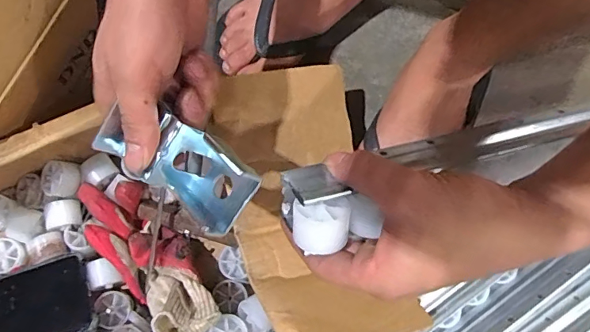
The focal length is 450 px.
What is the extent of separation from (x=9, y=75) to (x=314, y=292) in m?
0.306

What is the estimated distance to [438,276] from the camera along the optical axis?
0.812 feet

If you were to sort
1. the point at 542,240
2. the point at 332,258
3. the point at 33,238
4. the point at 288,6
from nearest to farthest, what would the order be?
the point at 542,240
the point at 332,258
the point at 33,238
the point at 288,6

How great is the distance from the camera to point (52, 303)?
0.393m

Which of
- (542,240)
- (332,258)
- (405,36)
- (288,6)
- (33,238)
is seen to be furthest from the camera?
(405,36)

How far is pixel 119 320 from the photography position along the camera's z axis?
1.382 feet

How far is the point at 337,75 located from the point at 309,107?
0.042 metres

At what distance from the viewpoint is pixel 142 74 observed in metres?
0.245

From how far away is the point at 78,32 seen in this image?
1.258 feet

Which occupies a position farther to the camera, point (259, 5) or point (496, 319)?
point (259, 5)

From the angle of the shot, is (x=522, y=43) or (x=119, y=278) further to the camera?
(x=119, y=278)

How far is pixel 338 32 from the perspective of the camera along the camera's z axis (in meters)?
0.536

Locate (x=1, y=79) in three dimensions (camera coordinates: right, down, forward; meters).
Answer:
(-0.234, -0.069, 0.341)

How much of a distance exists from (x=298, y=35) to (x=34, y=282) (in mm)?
357

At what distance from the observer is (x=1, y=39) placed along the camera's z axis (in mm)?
330

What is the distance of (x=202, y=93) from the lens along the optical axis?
11.42 inches

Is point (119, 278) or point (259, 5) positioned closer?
point (119, 278)

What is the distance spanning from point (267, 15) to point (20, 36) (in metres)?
0.242

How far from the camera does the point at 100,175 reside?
435mm

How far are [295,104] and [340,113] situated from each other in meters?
0.048

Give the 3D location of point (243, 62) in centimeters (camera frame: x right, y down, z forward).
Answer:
(-5.7, -11.2, 49.1)

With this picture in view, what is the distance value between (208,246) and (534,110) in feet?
1.296

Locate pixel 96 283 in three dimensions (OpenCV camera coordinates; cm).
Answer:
(-19.0, 11.2, 41.3)
